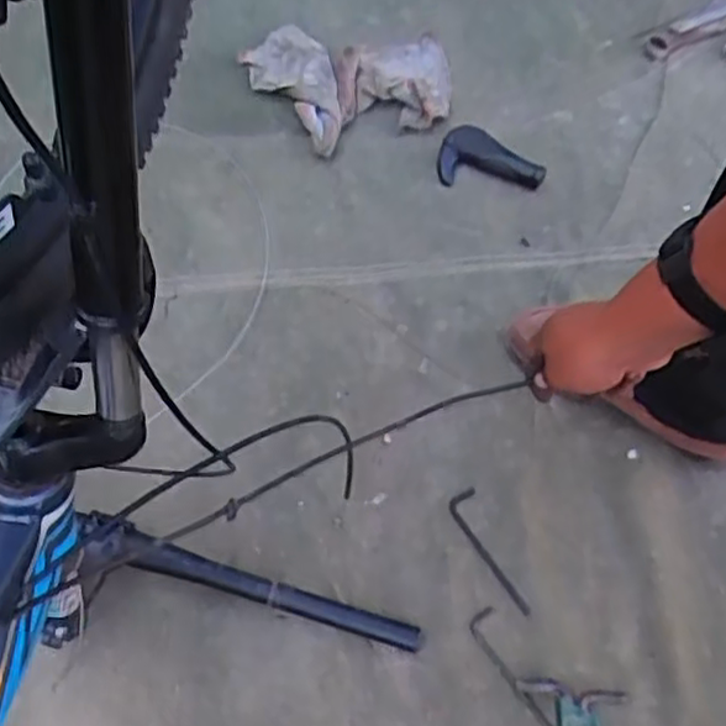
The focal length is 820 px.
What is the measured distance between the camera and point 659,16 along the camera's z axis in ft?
3.46

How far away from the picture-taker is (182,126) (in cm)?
102.2

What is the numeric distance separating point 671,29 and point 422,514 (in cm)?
71.2

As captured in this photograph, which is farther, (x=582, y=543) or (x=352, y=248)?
(x=352, y=248)

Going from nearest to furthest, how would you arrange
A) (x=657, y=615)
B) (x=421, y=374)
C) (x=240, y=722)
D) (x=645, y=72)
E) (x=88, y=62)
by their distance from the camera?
(x=88, y=62)
(x=240, y=722)
(x=657, y=615)
(x=421, y=374)
(x=645, y=72)

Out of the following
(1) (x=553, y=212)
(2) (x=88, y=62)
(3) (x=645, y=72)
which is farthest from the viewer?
(3) (x=645, y=72)

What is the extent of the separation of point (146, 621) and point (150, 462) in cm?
13.8

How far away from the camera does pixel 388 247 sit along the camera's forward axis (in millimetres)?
907

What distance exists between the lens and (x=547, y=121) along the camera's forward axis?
96.0cm

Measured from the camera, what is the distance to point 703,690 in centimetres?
70.2

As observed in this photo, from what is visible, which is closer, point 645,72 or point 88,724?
point 88,724

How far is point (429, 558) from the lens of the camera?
75.7 cm

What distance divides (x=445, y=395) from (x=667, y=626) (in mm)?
293

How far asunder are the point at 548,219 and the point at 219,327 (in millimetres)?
386

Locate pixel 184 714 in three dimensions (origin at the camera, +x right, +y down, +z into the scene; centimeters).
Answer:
(-14.3, 28.2, 65.7)

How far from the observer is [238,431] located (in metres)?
0.78

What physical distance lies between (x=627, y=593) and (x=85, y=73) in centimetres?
62.1

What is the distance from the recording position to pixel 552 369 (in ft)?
1.95

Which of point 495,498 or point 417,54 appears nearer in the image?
point 495,498

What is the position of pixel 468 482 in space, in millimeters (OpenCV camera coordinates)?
(102, 115, 790)

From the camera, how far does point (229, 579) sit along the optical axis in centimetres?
72.0

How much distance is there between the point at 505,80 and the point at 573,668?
0.67 meters

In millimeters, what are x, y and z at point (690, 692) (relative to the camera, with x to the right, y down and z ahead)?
(280, 281, 701)
